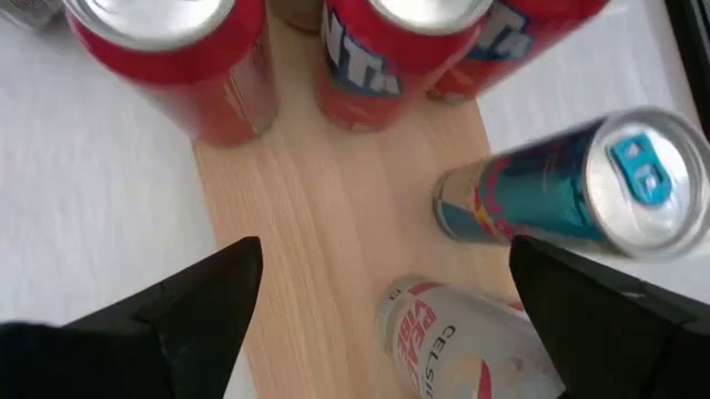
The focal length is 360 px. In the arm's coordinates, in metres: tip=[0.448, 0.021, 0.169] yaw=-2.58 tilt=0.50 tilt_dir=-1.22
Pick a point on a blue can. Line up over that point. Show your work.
Blue can: at (577, 194)
Going straight down, the gripper lands at: (347, 253)
Error right in the picture ≈ 0.066 m
Error up in the picture ≈ 0.022 m
Picture right, in the arm's axes = (cos(yaw), sin(yaw)) = (cos(-2.58), sin(-2.58)) = (-0.846, -0.533)
Picture up, in the arm's axes = (-sin(yaw), cos(yaw)) = (0.533, -0.846)
Move = error right * picture right + error up * picture up = 0.066 * (-0.846, -0.533) + 0.022 * (0.533, -0.846) = (-0.044, -0.054) m
New position = tip + move = (0.448, 0.021) + (-0.044, -0.054) = (0.404, -0.033) m
Distance to move = sqrt((-0.044)^2 + (-0.054)^2) = 0.070 m
Lined up before moving (within 0.02 m)? 0.070 >= 0.02, so no
